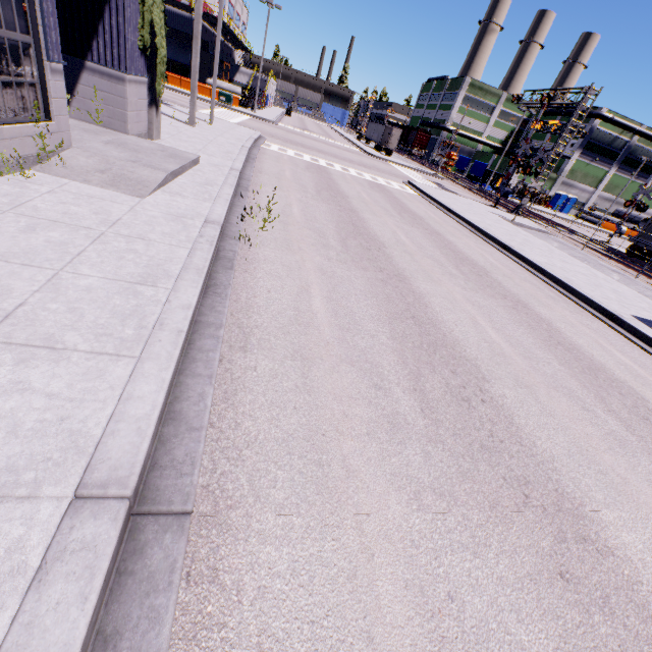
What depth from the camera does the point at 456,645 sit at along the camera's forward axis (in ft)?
7.38

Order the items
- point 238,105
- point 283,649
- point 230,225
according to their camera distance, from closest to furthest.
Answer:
point 283,649
point 230,225
point 238,105

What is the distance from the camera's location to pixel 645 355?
27.5 ft

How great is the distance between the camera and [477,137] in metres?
64.0

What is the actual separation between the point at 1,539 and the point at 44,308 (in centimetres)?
233

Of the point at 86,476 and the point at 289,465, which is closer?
the point at 86,476

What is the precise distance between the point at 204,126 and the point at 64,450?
19.4 metres

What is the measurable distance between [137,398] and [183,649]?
1.72m

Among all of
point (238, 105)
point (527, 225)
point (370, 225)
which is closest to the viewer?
point (370, 225)

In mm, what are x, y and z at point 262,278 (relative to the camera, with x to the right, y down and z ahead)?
(-1135, -845, 5812)

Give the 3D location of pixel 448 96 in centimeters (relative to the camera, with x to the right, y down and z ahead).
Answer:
(2462, -4607, 6538)

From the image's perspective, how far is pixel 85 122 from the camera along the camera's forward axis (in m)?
9.44

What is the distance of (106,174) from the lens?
682 cm

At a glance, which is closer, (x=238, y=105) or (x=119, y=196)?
(x=119, y=196)

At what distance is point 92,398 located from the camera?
2.68 metres

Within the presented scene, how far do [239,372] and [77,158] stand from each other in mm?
6739

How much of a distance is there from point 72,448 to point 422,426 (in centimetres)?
338

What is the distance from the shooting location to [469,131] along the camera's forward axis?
211 feet

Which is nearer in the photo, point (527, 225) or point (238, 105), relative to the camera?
point (527, 225)

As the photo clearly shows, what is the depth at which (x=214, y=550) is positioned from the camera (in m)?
2.30

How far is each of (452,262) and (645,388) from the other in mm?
5561

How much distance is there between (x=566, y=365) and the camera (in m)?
6.50

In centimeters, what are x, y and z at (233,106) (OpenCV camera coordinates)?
(-1063, -2532, 3759)
